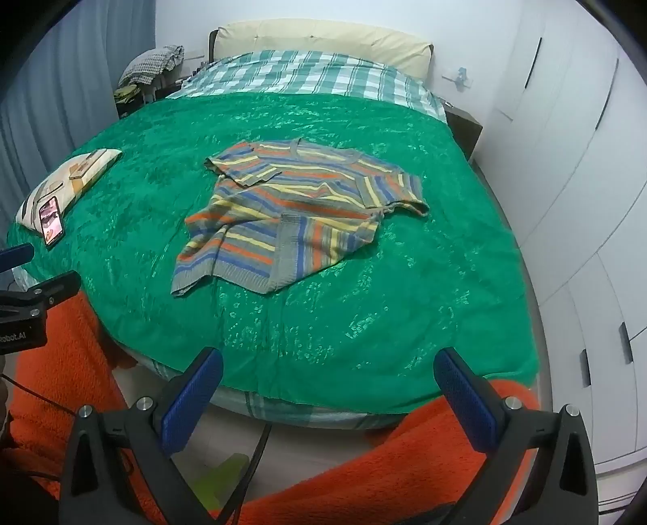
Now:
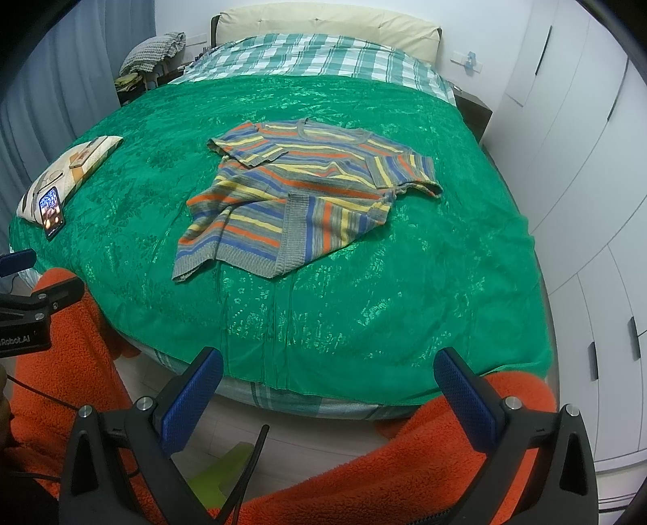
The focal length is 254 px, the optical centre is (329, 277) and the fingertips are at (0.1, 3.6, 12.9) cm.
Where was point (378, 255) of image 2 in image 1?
[366, 272]
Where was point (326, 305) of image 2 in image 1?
[316, 319]
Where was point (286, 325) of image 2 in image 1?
[279, 337]
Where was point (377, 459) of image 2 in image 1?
[365, 463]
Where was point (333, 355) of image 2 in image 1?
[322, 366]
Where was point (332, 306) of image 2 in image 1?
[321, 320]
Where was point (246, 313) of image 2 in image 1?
[241, 327]
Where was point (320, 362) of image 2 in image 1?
[310, 372]
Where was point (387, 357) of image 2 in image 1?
[374, 367]
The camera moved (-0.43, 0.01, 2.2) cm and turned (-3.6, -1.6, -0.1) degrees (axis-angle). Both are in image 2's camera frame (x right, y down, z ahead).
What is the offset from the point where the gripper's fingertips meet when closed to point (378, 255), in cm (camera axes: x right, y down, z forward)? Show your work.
Match in image 1: (366, 272)
Lens distortion: small
With the camera's turn undone = (366, 272) rotated by (3.6, 1.6, 0.1) degrees = (373, 256)
Disparity in x = 373 - 378 = -5 px, too small to triangulate
Depth ≈ 35.6 cm
Right of the camera = (x - centre x) * depth / focal length = (378 - 329) * 35.6 / 254 = 6.9 cm
Down from the camera = (y - centre y) * depth / focal length = (255 - 277) * 35.6 / 254 = -3.1 cm
From the fingertips = (right, down, depth) - fingertips = (6.9, -3.1, 35.6) - (0.1, 3.6, 12.9) = (6.8, -6.7, 22.7) cm
Between the fingers? no
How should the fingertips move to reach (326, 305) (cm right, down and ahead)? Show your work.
Match in image 1: (316, 319)
Lens distortion: small
With the camera's turn undone = (316, 319) rotated by (3.6, 1.6, 0.1) degrees = (323, 303)
Disparity in x = 323 - 326 = -3 px, too small to triangulate
Depth ≈ 31.6 cm
Right of the camera = (x - centre x) * depth / focal length = (326 - 329) * 31.6 / 254 = -0.4 cm
Down from the camera = (y - centre y) * depth / focal length = (305 - 277) * 31.6 / 254 = 3.5 cm
From the fingertips = (right, down, depth) - fingertips = (-0.4, 3.5, 31.6) - (0.1, 3.6, 12.9) = (-0.5, -0.1, 18.7) cm
Between the fingers? no
